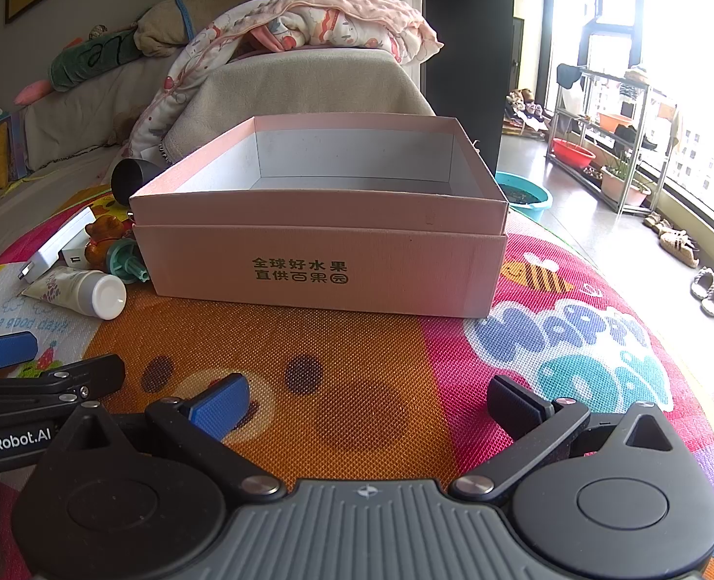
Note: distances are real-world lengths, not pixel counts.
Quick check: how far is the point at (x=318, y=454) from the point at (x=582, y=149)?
About 273.3 cm
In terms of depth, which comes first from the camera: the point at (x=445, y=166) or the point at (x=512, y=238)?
The point at (x=512, y=238)
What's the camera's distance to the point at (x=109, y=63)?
About 76.7 cm
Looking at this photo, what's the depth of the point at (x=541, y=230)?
About 28.9 cm
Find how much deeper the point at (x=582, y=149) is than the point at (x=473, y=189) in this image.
About 185.0 cm
